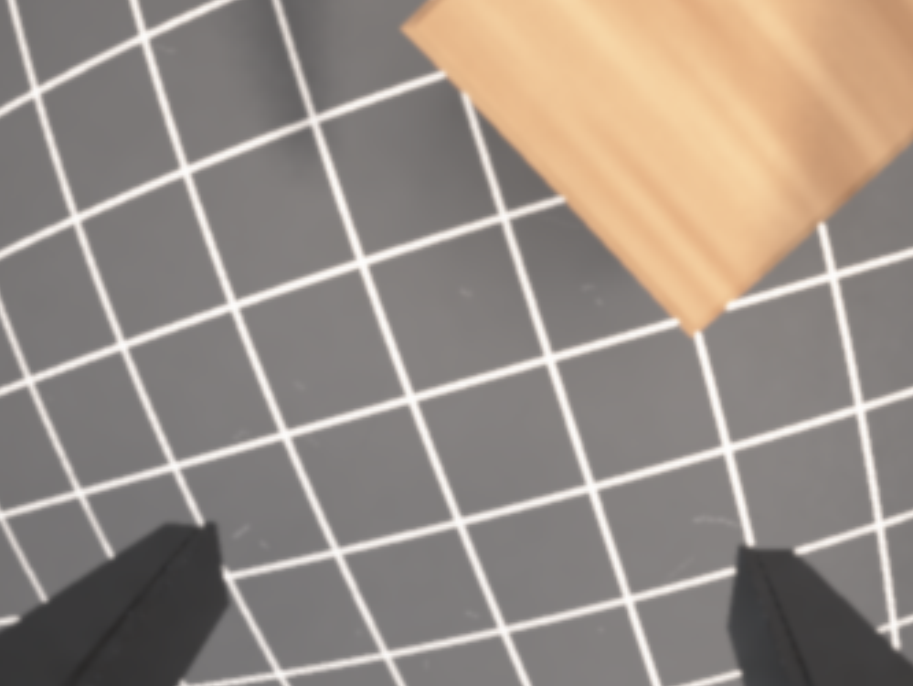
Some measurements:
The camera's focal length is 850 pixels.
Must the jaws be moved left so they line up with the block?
no
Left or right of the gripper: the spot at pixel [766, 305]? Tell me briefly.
Right, I think.
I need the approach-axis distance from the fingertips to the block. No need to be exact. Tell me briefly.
Around 10 mm to go.
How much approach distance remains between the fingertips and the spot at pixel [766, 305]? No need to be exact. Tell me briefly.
61 mm more.
